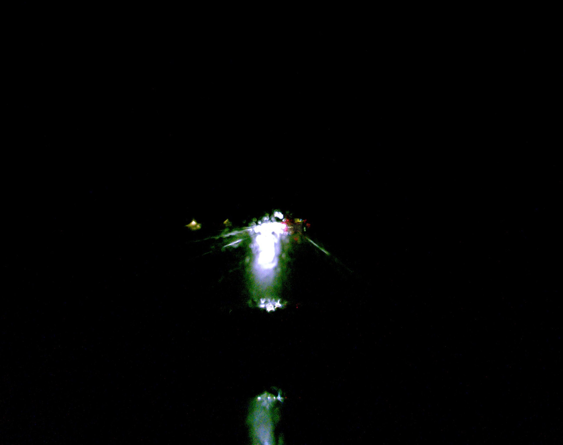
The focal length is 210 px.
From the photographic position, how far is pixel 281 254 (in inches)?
386

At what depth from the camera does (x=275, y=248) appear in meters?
11.6

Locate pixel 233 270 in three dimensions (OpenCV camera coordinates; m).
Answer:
(-1.69, 1.57, 6.84)

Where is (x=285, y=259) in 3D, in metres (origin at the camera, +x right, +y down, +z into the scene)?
(0.01, 1.51, 8.38)

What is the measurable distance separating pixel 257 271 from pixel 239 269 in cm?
61

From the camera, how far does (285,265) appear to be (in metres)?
7.33

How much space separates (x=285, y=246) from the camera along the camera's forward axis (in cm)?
1255

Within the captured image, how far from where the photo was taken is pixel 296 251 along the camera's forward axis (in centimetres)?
1061

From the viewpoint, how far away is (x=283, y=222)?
26.6 m

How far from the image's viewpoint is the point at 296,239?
26593mm

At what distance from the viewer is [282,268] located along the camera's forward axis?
695 cm

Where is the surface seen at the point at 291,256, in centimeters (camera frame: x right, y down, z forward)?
(23, 145, 874)

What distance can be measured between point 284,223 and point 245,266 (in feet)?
63.9

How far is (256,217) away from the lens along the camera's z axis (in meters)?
77.8
